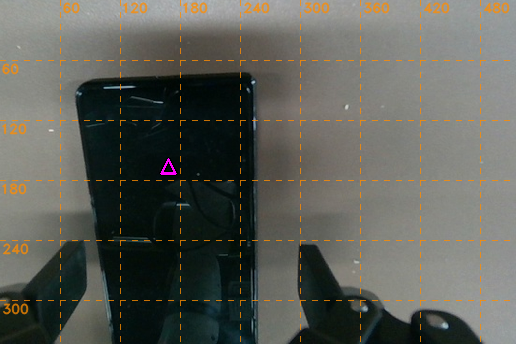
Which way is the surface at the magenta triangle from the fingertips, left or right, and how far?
1 centimeter to the left
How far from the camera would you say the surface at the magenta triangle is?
14 centimeters
